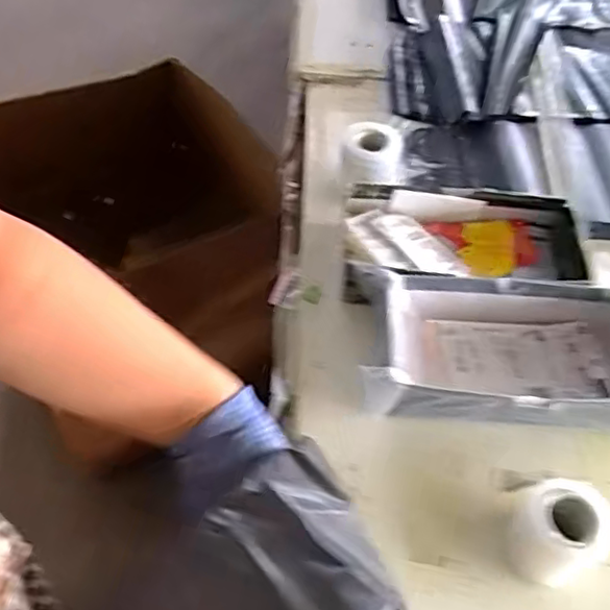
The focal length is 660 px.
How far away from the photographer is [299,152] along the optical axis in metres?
0.755

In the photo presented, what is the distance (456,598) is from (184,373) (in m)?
0.251

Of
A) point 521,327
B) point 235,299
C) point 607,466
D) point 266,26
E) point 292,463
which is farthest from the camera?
point 266,26

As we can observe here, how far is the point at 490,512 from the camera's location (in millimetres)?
526

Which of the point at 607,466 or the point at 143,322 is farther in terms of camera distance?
the point at 607,466

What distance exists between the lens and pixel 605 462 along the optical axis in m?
0.547

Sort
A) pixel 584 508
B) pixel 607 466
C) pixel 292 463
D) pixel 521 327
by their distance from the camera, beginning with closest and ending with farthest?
pixel 292 463, pixel 584 508, pixel 607 466, pixel 521 327

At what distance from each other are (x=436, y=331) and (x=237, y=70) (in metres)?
1.911

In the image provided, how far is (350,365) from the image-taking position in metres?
0.585

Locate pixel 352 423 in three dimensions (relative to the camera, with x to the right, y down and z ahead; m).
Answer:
(0.037, 0.095, 0.549)

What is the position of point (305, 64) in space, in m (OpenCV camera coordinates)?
(-0.001, -0.312, 0.840)

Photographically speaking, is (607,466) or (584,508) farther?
(607,466)

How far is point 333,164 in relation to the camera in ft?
2.397

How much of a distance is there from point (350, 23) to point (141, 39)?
1.523m

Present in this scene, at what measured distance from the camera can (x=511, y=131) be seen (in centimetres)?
74.3

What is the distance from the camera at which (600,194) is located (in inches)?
27.33

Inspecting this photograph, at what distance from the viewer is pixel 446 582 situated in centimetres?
49.3

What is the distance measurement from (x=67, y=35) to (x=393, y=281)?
2060 millimetres

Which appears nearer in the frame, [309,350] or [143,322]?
[143,322]

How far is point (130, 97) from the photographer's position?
1.333 meters

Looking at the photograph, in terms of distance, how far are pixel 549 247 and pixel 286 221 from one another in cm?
26.4

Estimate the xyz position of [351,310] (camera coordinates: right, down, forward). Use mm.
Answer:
(42, 3, 626)

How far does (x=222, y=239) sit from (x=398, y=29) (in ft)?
1.340
